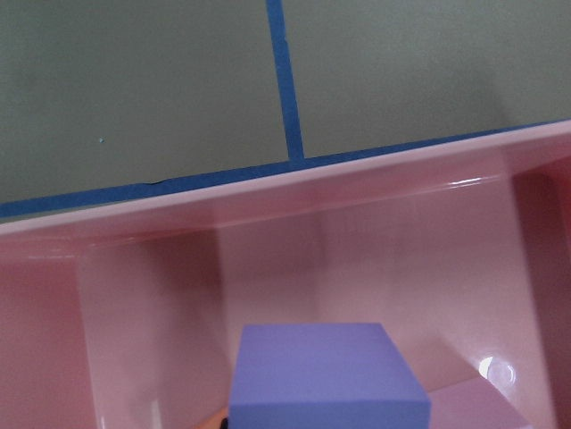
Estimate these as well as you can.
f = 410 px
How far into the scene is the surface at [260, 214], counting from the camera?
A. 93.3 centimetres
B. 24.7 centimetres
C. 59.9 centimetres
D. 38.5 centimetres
B

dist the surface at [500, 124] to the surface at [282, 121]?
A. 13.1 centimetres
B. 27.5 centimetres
A

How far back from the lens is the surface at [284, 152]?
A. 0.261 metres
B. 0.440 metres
A

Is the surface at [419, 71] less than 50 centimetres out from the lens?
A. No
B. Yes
B

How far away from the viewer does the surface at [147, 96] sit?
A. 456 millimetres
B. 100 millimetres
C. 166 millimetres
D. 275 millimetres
D

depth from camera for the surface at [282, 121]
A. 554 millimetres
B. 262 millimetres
B

